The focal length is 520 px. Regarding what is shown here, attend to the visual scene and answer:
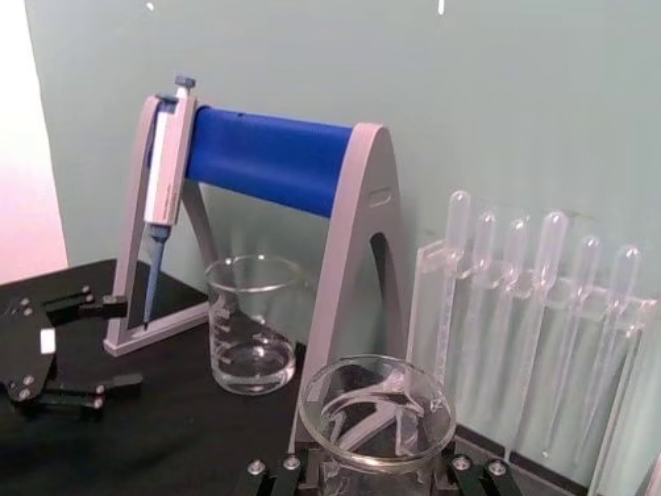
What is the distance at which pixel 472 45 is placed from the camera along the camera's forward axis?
1.277 feet

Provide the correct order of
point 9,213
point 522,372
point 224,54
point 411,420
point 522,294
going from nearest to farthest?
point 411,420 → point 522,294 → point 522,372 → point 224,54 → point 9,213

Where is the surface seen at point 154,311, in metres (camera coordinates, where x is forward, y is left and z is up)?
(0.671, 0.225, -0.082)

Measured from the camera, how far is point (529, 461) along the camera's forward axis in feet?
1.41

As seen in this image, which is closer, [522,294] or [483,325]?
[522,294]

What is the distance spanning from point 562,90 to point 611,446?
0.27 metres

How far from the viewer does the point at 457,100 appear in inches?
16.07

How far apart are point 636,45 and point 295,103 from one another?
0.31 meters

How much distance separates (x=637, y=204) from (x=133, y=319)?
535 millimetres

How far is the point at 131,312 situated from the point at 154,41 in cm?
34.4

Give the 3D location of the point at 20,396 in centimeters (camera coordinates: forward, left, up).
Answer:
(31.5, 18.7, -9.0)

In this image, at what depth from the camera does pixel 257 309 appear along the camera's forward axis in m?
0.48

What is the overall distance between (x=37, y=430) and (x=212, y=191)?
0.33m

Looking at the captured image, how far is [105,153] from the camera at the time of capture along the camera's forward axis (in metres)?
0.83

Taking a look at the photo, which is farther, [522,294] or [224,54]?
[224,54]

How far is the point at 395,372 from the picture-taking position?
0.16 metres

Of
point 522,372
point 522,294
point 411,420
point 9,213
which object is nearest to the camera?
point 411,420

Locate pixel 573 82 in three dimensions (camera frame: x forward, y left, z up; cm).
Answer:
(34.6, -16.4, 11.2)

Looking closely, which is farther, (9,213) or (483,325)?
(9,213)

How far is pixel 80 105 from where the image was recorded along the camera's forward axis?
0.85m

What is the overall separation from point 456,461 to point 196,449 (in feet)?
1.14

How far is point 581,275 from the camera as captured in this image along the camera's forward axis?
1.113 ft

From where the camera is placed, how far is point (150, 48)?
2.234ft
